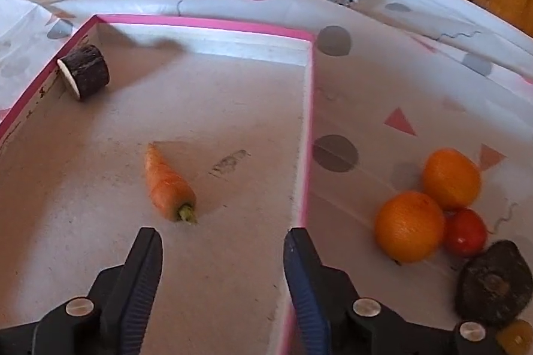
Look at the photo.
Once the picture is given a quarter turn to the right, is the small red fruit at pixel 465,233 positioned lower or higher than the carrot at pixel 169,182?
Lower
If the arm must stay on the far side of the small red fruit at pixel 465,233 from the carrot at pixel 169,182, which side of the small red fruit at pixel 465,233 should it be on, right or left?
Right
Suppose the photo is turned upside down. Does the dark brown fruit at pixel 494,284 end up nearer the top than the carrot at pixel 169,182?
Yes
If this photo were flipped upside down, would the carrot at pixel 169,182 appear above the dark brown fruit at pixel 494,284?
No
